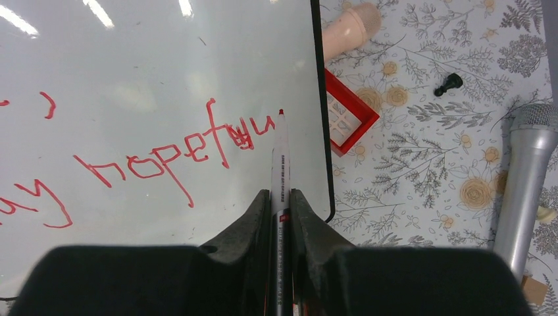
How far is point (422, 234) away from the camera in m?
0.36

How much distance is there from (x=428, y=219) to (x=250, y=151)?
25.5cm

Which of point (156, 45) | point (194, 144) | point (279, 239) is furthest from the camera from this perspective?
point (194, 144)

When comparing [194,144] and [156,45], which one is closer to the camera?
[156,45]

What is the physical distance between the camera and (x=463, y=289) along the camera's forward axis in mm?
30

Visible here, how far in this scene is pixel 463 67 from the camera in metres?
0.38

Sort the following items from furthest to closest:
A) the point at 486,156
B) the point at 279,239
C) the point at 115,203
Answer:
the point at 486,156 → the point at 115,203 → the point at 279,239

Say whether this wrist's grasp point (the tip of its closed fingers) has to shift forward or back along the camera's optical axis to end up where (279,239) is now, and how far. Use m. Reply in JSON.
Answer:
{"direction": "back", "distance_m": 0.039}

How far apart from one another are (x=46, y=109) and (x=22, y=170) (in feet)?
0.22

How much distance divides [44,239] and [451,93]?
1.645ft

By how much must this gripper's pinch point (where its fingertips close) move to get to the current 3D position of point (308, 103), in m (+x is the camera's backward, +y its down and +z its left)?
(-0.077, -0.065, -0.023)

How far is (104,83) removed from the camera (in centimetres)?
19.3

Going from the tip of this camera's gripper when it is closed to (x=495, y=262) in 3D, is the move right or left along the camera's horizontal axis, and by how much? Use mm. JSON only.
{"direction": "right", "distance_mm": 25}

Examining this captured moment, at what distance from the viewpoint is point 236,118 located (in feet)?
0.74

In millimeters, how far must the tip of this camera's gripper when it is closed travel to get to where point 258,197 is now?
22

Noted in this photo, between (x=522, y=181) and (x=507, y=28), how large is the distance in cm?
21.0

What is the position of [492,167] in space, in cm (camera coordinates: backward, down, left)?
(-36.5, 0.8, -27.3)

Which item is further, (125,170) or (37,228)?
(37,228)

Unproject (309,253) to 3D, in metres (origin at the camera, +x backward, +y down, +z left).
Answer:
(-0.068, 0.022, -0.007)

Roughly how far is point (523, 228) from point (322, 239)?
367 mm

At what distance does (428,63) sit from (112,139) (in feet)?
1.26

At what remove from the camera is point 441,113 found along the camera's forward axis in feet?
1.23

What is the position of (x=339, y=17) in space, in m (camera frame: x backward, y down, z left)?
(-0.358, -0.182, -0.074)

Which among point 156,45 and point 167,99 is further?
point 167,99

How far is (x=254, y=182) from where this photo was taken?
0.27m

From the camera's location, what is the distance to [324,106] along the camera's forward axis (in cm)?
23.2

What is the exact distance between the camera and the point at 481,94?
374mm
